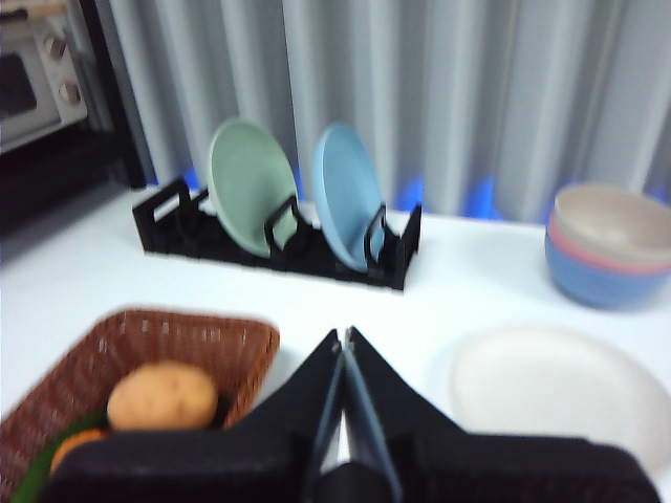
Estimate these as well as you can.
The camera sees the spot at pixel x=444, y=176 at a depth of 77 cm.
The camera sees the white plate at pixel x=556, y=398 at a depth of 47 cm.
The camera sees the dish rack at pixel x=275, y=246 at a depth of 67 cm.
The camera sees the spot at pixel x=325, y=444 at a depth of 9 cm.
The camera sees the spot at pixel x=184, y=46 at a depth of 77 cm.
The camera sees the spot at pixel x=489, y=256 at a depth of 70 cm.
